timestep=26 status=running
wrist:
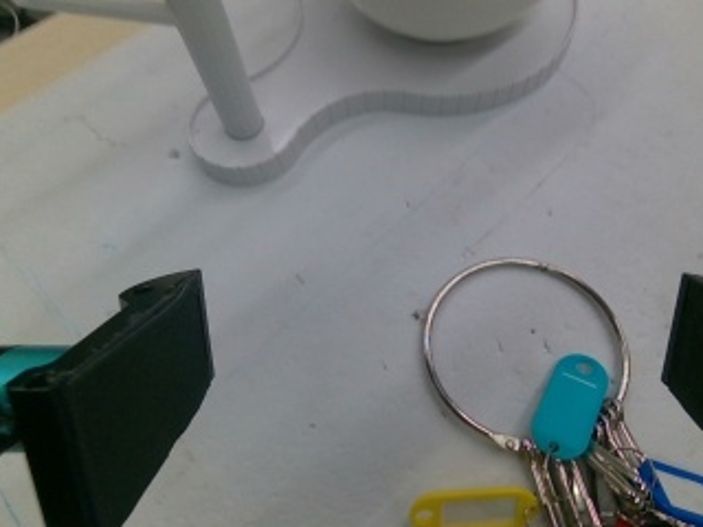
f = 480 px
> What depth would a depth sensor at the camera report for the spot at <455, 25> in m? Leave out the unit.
0.229
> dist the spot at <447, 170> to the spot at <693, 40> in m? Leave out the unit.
0.184
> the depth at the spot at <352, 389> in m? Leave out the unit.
0.205
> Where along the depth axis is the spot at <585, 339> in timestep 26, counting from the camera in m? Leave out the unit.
0.206
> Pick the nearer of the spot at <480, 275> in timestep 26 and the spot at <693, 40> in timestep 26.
spot at <480, 275> in timestep 26
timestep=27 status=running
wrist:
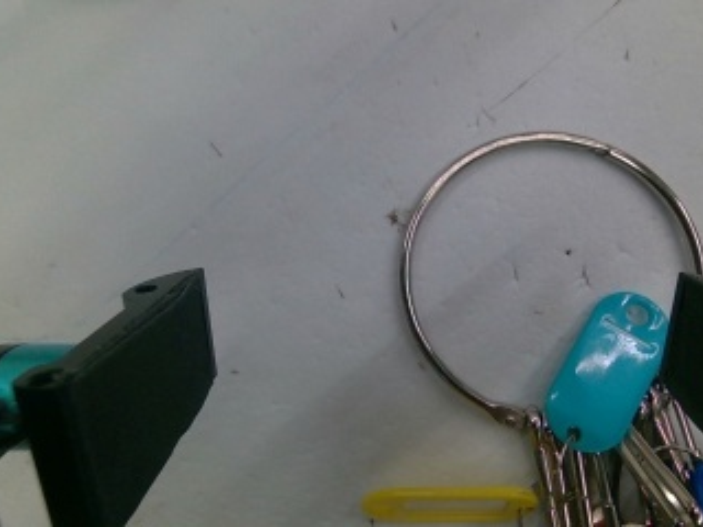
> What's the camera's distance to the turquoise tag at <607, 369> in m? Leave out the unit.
0.123
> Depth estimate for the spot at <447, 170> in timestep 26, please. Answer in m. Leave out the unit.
0.248
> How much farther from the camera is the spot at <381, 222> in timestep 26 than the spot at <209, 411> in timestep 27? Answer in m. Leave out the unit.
0.096
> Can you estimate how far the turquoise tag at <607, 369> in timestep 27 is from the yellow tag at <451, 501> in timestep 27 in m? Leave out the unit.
0.057
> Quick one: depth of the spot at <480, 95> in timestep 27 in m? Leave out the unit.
0.139
